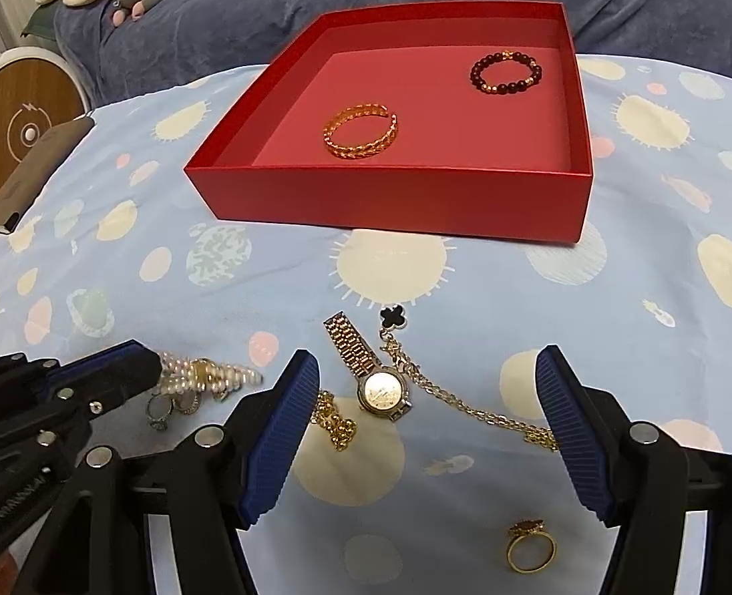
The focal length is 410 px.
**Question:** Is point (x=407, y=571) farther from the camera than the planet-print tablecloth near (x=725, y=185), or is it the other way around?
**Answer:** planet-print tablecloth near (x=725, y=185)

**Question:** Is the shallow red box near (x=398, y=206) farther from the camera than the gold wristwatch near (x=381, y=389), or is it the other way around?
**Answer:** shallow red box

**Question:** Is the black clover charm near (x=395, y=317) farther from the camera than point (x=311, y=111), or is it the other way around?
**Answer:** point (x=311, y=111)

**Question:** Is point (x=477, y=573) farther from the camera than point (x=726, y=200), or is it the other way around?
**Answer:** point (x=726, y=200)

**Question:** Is point (x=608, y=43) farther from the camera than point (x=514, y=529), or is it the other way around?
**Answer:** point (x=608, y=43)

**Question:** Checking: how far is point (x=333, y=74) from my camera right now? I need it in mm.
**Answer:** 353

**Question:** For the log: distance between the shallow red box near (x=398, y=206) and the planet-print tablecloth near (x=725, y=185)? I need it in mm.
**Answer:** 223

